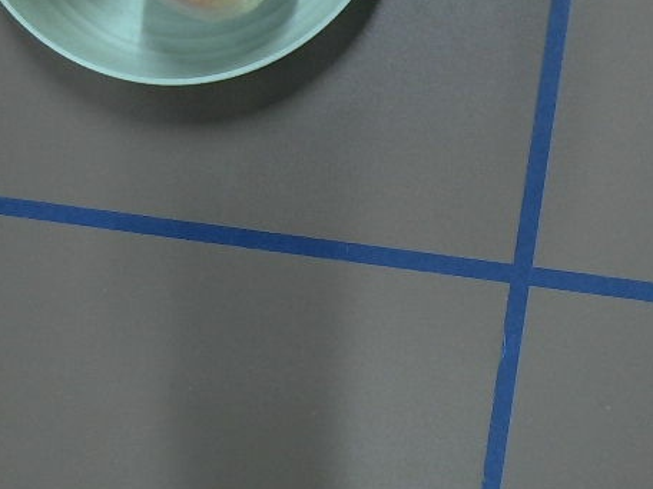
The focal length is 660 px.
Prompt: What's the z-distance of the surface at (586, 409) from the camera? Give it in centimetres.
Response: Approximately 34 centimetres.

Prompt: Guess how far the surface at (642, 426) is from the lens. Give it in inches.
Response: I'd say 13 inches.

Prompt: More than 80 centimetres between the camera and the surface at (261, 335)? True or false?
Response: false

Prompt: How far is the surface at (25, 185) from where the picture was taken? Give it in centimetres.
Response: Looks like 37 centimetres.

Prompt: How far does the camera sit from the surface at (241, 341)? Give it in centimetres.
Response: It's 36 centimetres away.

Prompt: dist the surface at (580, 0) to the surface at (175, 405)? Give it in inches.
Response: roughly 12 inches

